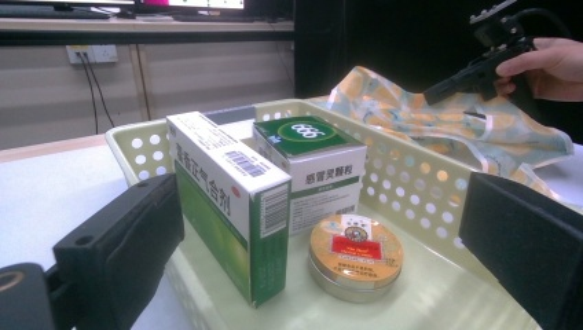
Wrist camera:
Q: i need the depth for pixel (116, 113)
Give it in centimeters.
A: Somewhere near 140cm.
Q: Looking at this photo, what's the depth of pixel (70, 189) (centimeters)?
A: Around 31cm.
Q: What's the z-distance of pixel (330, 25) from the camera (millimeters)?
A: 1512mm or so.
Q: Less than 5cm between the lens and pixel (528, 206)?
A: Nope
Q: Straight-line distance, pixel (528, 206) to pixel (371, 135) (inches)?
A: I'd say 8in.
